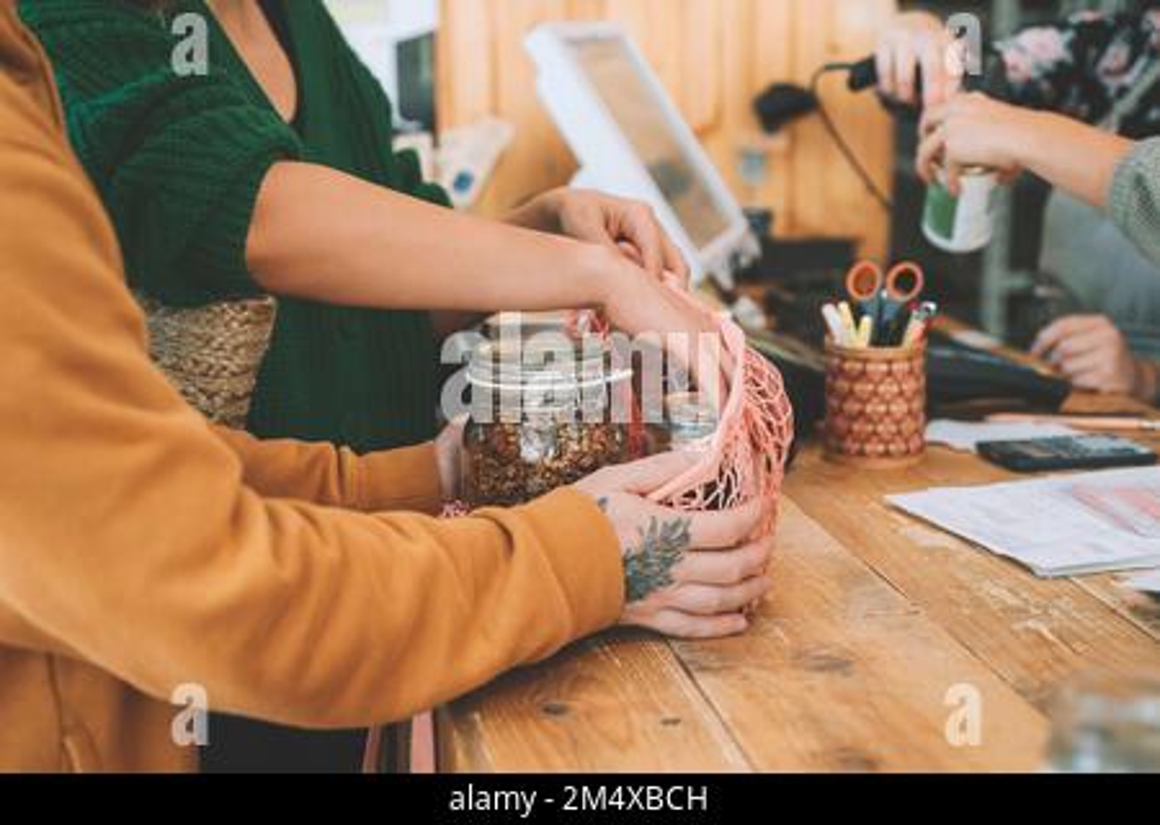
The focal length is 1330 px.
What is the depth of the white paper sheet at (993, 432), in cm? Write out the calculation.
Opposite edges: (926, 430), (1079, 434)
Real size across the line of sight ≈ 17.6 cm
Size in the image = √((1079 − 926)² + (434 − 430)²) = 153 px
Depth = focal length × real size / size in the image = 1330 × 17.6 / 153 = 153.0 cm
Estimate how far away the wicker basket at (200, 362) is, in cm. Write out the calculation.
Opposite edges: (141, 304), (276, 304)
Real size across the line of sight ≈ 10.3 cm
Size in the image = 276 − 141 = 135 px
Depth = focal length × real size / size in the image = 1330 × 10.3 / 135 = 101.5 cm
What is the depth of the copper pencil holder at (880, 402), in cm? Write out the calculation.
Opposite edges: (874, 346), (874, 466)
Real size across the line of sight ≈ 12.7 cm
Size in the image = 466 − 346 = 120 px
Depth = focal length × real size / size in the image = 1330 × 12.7 / 120 = 140.8 cm
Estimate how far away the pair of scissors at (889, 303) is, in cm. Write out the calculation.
Opposite edges: (894, 264), (894, 347)
Real size across the line of sight ≈ 9.0 cm
Size in the image = 347 − 264 = 83 px
Depth = focal length × real size / size in the image = 1330 × 9.0 / 83 = 144.2 cm
